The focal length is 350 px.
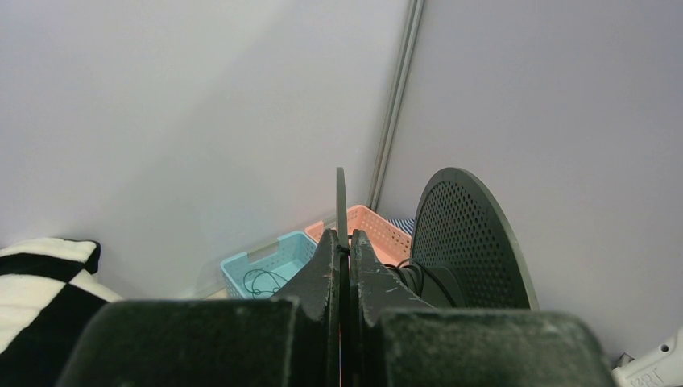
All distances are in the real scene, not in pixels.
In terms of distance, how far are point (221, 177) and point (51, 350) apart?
37.2cm

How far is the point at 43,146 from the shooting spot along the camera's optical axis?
1.496 feet

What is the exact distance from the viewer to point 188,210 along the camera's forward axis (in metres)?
0.662

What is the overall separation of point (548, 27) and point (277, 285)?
785 mm

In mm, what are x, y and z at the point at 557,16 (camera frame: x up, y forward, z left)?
(345, 672, -411)

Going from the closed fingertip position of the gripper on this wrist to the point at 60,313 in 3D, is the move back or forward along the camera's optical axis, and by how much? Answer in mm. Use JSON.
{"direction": "forward", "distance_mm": 277}

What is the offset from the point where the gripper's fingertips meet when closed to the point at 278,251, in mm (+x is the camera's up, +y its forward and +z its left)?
(-117, 663, 161)

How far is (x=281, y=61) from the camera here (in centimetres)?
66.6

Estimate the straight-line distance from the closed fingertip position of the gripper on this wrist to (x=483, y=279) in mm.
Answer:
65

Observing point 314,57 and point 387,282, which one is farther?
point 314,57

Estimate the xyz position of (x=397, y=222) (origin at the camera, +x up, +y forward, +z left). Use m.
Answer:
(-0.086, 1.049, -0.151)

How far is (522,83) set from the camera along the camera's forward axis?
752 mm

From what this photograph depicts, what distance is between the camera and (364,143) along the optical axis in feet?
3.220

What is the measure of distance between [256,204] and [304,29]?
38.1 cm

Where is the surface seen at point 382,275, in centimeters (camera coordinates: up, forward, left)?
(-2.2, 9.5, -1.0)

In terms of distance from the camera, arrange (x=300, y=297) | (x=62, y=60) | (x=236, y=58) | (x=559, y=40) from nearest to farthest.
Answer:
(x=300, y=297) < (x=62, y=60) < (x=236, y=58) < (x=559, y=40)

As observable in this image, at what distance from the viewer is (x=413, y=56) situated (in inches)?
35.67

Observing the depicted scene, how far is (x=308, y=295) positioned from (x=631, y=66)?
0.791 metres

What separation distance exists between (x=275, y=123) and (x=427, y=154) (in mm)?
448

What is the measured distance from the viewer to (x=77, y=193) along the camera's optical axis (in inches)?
20.09

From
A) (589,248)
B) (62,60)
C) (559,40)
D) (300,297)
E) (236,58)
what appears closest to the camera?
(300,297)

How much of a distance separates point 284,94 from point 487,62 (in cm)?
46.4

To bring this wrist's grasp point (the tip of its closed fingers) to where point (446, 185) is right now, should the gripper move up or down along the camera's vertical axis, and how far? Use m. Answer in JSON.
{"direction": "up", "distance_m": 0.024}

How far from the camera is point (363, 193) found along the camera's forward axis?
1.104 meters

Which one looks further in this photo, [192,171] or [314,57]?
[314,57]

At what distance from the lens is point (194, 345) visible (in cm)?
3.2

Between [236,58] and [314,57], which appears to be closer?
[236,58]
